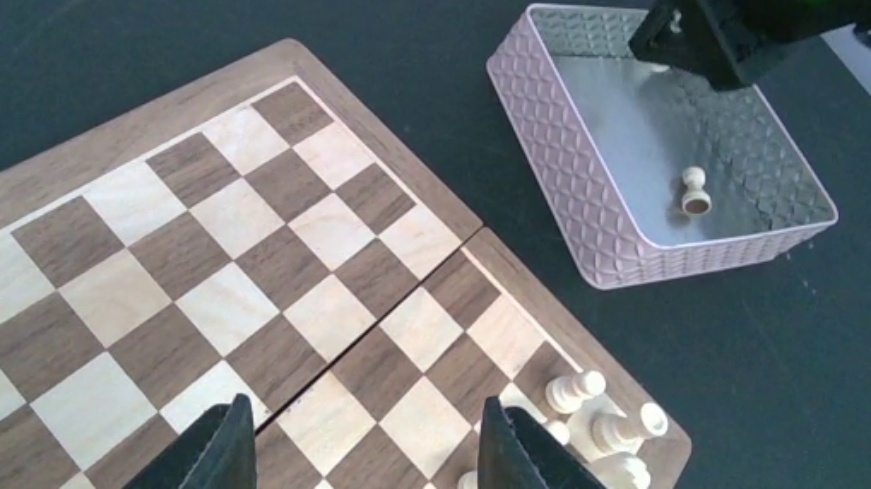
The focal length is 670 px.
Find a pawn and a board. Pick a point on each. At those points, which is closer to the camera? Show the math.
Pawn: pixel (565, 394), depth ≈ 29.0 cm
Board: pixel (365, 460), depth ≈ 25.5 cm
Depths: 25.5 < 29.0
Closer: board
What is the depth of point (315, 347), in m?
0.272
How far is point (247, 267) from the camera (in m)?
0.280
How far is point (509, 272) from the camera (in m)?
0.326
